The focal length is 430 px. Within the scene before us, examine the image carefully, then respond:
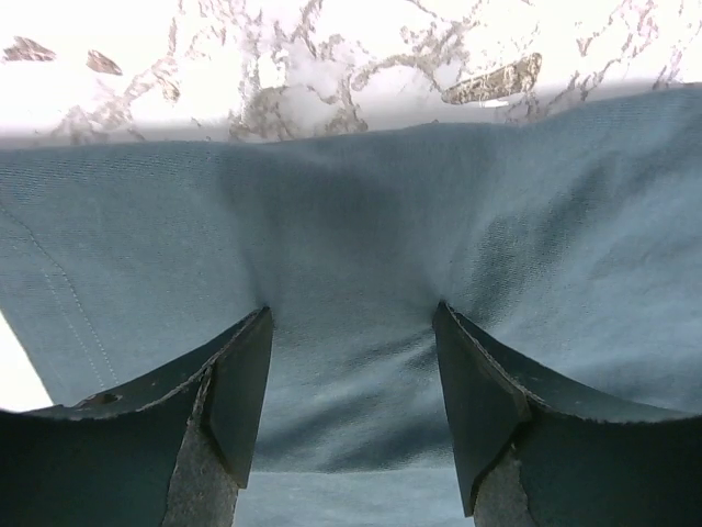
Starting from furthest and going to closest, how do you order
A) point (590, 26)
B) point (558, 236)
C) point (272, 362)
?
point (272, 362) > point (558, 236) > point (590, 26)

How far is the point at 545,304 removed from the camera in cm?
14.3

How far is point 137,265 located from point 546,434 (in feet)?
0.434

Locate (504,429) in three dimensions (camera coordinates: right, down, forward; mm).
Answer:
(28, 31, 81)

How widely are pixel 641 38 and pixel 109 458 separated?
14.4cm

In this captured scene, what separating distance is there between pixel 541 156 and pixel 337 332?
0.281 feet

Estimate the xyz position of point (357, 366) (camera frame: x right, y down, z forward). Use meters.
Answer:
(0.000, 0.037, 0.159)

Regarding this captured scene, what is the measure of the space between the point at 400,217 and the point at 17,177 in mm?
116

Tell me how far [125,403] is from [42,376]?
13.7cm

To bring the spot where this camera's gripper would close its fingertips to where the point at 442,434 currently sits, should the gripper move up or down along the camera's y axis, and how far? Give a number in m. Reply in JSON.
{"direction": "down", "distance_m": 0.050}

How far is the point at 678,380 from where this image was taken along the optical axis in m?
0.161

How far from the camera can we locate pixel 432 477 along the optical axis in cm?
19.1

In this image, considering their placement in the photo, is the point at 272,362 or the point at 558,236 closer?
the point at 558,236

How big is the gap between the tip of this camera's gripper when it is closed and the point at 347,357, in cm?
1.7

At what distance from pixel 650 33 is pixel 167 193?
0.139 meters

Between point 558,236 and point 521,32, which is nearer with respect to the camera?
point 521,32

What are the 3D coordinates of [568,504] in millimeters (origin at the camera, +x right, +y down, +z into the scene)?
(30, 34, 61)

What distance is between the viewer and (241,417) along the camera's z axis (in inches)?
4.41

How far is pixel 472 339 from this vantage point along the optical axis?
111mm

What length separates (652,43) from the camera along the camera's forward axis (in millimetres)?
109

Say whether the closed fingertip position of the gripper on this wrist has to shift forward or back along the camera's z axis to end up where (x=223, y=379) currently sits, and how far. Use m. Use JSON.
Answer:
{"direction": "back", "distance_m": 0.053}

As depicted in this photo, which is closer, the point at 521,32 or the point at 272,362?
the point at 521,32

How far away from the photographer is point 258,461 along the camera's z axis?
7.08 inches

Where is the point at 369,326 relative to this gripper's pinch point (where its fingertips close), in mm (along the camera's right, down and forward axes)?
(6, 3, 1)

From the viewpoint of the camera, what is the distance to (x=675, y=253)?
0.135 meters

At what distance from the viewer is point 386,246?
135mm

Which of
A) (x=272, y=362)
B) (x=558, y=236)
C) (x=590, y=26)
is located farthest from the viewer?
(x=272, y=362)
